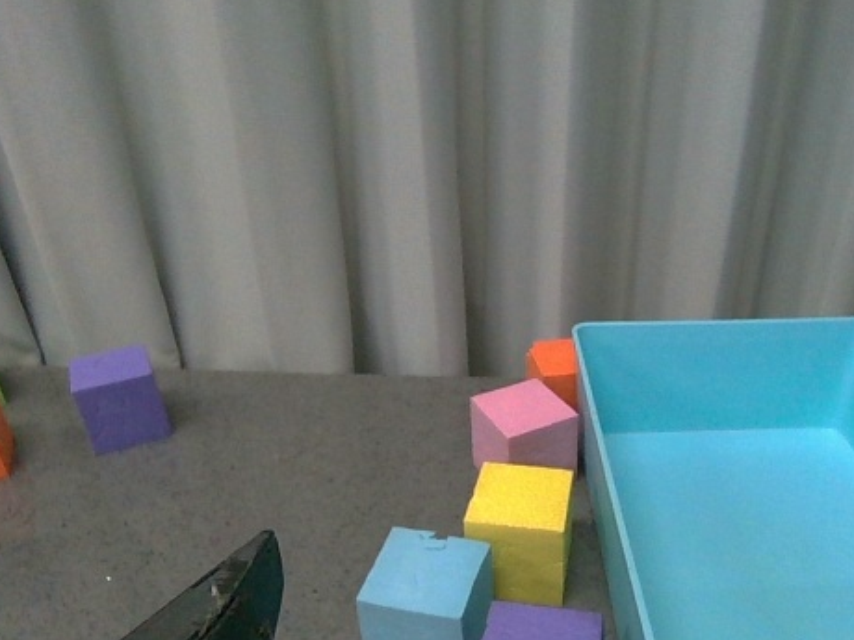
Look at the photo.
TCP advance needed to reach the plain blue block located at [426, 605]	7.9 in
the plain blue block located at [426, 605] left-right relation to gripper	left
